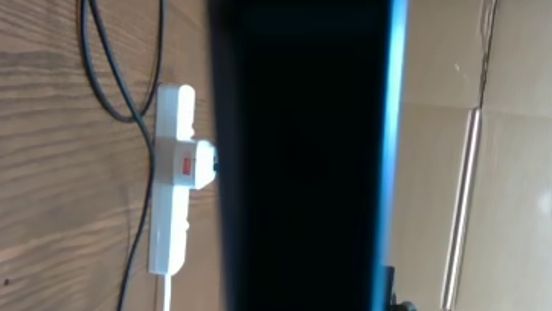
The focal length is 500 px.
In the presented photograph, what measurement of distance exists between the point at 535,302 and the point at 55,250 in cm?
86.5

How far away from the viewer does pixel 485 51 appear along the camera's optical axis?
86.7 cm

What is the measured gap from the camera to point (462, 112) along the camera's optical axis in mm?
880

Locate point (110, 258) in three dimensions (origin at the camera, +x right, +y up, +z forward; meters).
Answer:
(-0.146, -0.092, 0.443)

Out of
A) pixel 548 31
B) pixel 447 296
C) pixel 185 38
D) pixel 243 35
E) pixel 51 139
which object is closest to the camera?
pixel 243 35

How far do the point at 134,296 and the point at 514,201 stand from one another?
694mm

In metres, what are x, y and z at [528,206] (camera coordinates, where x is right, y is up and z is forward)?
(0.463, -0.093, 0.875)

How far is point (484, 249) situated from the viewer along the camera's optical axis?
0.893 metres

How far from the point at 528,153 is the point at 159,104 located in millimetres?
674

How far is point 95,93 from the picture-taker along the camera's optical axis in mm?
391

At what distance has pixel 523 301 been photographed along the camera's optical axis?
89.0cm

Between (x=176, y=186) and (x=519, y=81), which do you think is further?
(x=519, y=81)

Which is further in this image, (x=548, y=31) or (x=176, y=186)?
(x=548, y=31)

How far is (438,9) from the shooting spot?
34.44 inches

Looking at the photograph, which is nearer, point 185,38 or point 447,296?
point 185,38

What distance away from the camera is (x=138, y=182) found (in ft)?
1.601

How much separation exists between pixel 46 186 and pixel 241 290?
315 millimetres

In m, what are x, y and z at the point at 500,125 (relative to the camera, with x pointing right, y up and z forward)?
(0.405, 0.053, 0.872)

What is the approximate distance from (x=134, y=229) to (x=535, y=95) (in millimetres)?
726

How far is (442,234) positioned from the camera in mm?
901

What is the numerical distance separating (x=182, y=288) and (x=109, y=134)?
0.309m

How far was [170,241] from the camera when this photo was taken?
0.537 m

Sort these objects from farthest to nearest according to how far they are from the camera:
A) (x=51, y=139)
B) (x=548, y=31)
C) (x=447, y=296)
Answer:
(x=447, y=296), (x=548, y=31), (x=51, y=139)
